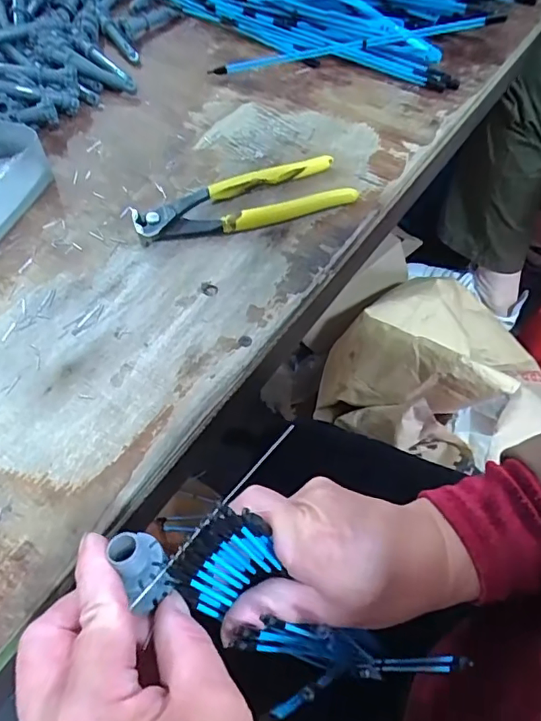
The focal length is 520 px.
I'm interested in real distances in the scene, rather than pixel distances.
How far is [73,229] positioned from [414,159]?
27.8cm

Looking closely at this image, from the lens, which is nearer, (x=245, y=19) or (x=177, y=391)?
(x=177, y=391)

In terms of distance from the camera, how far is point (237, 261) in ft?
1.225

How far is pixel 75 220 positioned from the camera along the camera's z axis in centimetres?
40.1

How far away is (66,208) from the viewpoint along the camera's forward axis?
0.411m

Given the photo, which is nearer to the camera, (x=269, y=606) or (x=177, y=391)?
(x=269, y=606)

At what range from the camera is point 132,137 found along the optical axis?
1.503 ft

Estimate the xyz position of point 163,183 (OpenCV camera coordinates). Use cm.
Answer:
(-8.7, -14.5, 42.4)

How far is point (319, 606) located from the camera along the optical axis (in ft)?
0.787

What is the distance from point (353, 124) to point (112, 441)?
1.135 ft

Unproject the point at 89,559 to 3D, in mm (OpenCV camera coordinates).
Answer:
(-68, 74, 194)

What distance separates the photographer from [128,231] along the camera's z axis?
390 millimetres

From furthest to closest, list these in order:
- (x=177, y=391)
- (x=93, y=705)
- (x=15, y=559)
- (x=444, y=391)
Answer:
(x=444, y=391), (x=177, y=391), (x=15, y=559), (x=93, y=705)

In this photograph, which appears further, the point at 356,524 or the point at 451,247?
the point at 451,247

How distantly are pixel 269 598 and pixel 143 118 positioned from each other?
0.429m

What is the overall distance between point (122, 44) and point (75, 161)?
19.1 cm

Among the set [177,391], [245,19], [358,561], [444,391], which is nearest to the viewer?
[358,561]

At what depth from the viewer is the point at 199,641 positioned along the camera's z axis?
0.192 metres

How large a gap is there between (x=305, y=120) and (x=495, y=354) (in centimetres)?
65.1

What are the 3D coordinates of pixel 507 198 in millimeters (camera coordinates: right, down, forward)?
(379, -260, 832)

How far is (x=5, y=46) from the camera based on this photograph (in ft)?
1.683

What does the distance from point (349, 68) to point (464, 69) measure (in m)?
0.109

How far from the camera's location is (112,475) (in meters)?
0.287
